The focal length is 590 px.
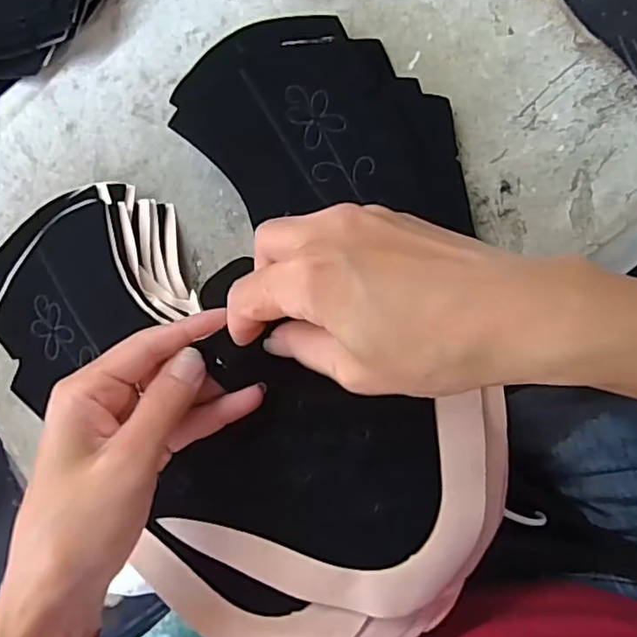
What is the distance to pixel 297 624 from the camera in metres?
0.310

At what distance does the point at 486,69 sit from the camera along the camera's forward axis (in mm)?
302

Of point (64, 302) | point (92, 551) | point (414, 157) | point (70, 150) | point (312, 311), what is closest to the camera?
point (312, 311)

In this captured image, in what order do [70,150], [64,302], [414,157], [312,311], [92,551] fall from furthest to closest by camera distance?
[70,150], [64,302], [414,157], [92,551], [312,311]

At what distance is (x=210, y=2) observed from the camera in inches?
13.25

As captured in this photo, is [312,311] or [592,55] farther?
[592,55]

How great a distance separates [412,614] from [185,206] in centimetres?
24.9

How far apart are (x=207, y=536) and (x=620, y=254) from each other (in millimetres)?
254

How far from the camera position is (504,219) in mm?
297

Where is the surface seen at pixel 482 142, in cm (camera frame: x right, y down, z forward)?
(8.6, -9.3, 30.3)

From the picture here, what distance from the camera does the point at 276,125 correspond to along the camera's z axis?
29.3 centimetres

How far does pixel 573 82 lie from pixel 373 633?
0.298 meters

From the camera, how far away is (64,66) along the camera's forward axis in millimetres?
355

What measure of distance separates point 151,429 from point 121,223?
0.420 feet

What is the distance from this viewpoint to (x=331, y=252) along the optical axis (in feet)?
0.652

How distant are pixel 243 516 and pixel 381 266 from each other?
0.171 metres

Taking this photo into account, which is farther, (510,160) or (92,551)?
(510,160)

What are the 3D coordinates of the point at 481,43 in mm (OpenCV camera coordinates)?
(87, -147, 303)

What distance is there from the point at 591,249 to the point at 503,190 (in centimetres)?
5.2

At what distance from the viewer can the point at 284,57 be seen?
29.6 centimetres

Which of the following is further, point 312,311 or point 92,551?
point 92,551

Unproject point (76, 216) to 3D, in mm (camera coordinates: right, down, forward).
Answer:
(-133, -56, 317)

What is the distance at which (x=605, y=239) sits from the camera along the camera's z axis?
290mm
